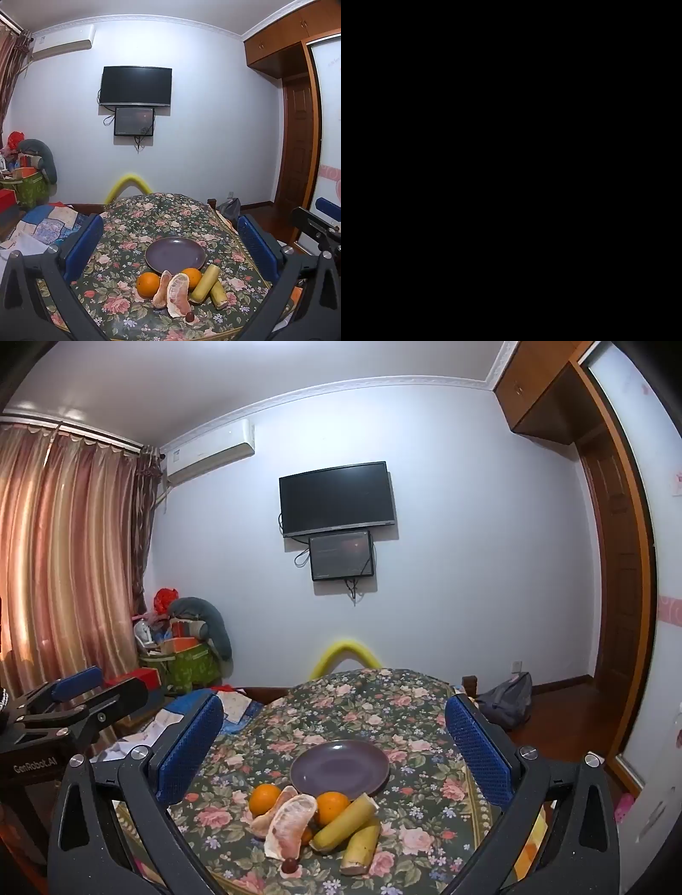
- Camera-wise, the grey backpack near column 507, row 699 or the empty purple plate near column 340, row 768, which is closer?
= empty purple plate
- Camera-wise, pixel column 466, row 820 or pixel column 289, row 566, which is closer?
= pixel column 466, row 820
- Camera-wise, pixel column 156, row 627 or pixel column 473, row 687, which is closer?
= pixel column 473, row 687
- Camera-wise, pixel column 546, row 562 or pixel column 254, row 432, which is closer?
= pixel column 546, row 562
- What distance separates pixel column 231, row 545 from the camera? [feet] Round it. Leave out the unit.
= 6
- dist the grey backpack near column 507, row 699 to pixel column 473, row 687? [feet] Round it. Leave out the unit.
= 2
